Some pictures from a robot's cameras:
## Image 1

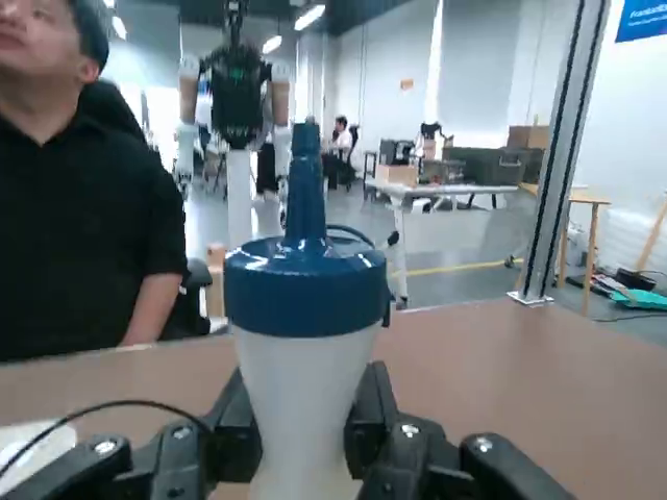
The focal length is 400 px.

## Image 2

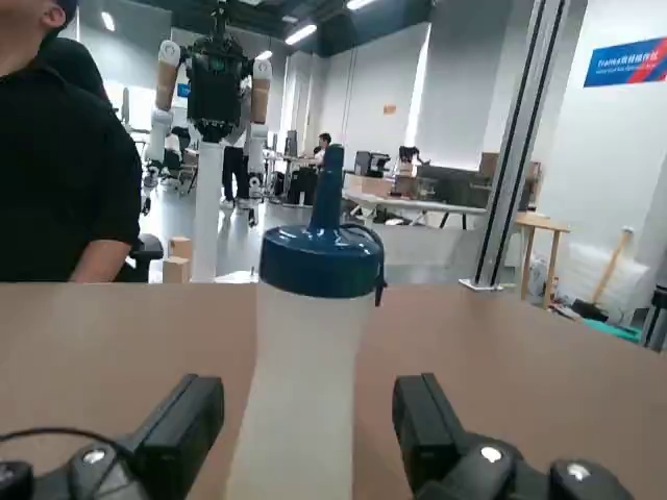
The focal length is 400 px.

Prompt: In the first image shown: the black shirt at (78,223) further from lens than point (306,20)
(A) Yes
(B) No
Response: B

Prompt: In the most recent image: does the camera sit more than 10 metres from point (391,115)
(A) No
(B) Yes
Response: A

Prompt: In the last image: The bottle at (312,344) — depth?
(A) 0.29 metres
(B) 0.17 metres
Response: B

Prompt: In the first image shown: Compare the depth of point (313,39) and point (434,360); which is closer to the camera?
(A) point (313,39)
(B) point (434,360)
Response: B

